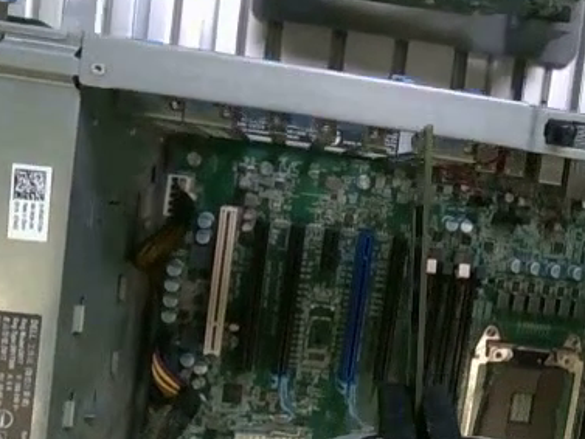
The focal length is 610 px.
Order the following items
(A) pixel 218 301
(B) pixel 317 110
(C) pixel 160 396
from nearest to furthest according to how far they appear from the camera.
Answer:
(B) pixel 317 110 → (C) pixel 160 396 → (A) pixel 218 301

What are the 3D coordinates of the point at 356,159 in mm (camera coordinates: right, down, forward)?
(39, -37, 370)

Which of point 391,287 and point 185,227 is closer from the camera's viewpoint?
point 185,227

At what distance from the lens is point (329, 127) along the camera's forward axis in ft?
0.85

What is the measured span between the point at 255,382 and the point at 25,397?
172mm

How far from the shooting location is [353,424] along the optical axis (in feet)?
1.24

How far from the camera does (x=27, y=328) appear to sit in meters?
0.22

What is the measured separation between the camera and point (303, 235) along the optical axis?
361mm

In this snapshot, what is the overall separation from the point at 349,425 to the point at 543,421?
129 mm

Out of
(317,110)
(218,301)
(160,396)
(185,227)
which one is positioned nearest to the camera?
(317,110)

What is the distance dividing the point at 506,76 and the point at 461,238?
11.1 cm

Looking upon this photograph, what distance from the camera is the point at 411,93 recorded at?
0.21 meters

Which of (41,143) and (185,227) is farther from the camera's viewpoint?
(185,227)

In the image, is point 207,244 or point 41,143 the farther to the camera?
point 207,244

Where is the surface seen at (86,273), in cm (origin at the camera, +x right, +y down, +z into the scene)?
(-8.1, 2.2, 25.1)

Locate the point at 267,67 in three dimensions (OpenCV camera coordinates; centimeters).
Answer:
(-0.8, -5.2, 21.3)

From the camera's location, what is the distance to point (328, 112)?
0.21 m

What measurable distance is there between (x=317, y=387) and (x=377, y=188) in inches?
5.06

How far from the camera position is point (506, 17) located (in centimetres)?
37.0

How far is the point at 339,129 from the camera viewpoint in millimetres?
255

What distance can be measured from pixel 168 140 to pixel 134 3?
0.09 m

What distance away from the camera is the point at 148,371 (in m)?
0.35
